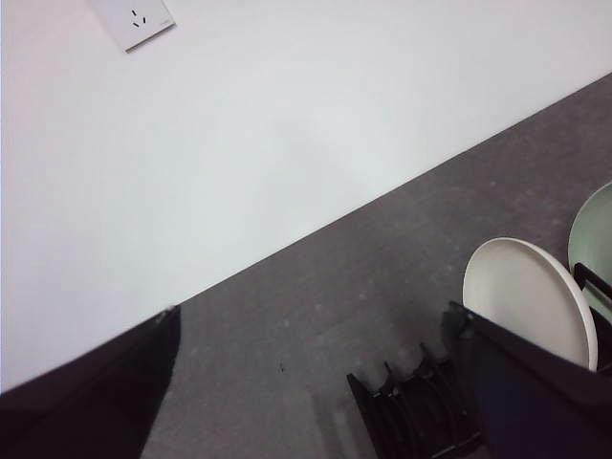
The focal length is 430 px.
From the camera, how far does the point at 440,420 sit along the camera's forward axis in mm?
545

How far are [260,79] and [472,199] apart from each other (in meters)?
0.454

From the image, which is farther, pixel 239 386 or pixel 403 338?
pixel 239 386

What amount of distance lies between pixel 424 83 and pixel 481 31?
13.8 centimetres

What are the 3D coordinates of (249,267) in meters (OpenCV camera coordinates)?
(-0.141, 0.082, 0.952)

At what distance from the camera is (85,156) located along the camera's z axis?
2.532 ft

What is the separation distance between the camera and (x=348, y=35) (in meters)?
0.778

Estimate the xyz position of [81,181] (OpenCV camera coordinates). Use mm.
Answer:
(-419, -89, 791)

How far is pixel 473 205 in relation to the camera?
2.688ft

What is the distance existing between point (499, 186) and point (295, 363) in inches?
19.64

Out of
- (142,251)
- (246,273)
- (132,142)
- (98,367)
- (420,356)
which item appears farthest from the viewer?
(246,273)

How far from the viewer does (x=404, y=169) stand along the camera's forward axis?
0.938 metres

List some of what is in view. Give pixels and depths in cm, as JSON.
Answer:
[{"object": "pale green plate", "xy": [592, 239], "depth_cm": 56.6}]

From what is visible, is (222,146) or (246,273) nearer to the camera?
(222,146)

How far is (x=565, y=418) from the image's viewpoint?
0.080 meters

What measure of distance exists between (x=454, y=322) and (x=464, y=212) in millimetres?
733

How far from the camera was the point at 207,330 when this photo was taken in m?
0.855

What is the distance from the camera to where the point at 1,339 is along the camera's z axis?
905mm
